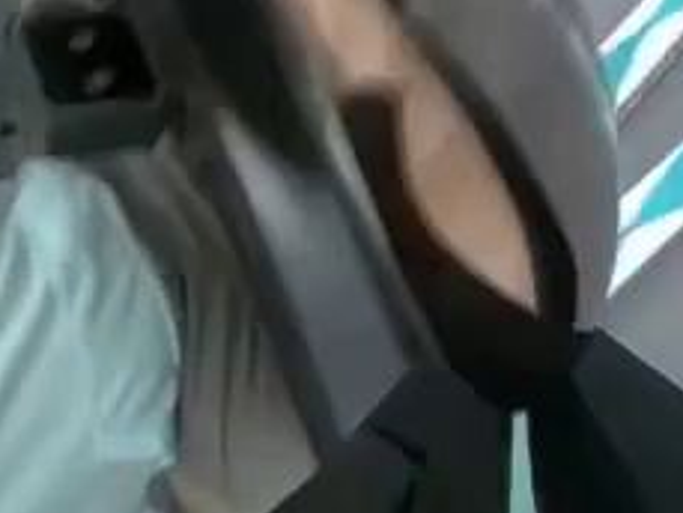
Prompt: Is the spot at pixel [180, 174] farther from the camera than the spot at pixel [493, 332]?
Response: Yes

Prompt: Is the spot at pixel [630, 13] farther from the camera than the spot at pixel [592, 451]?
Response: Yes

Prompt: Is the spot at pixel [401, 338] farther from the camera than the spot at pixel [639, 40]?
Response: Yes

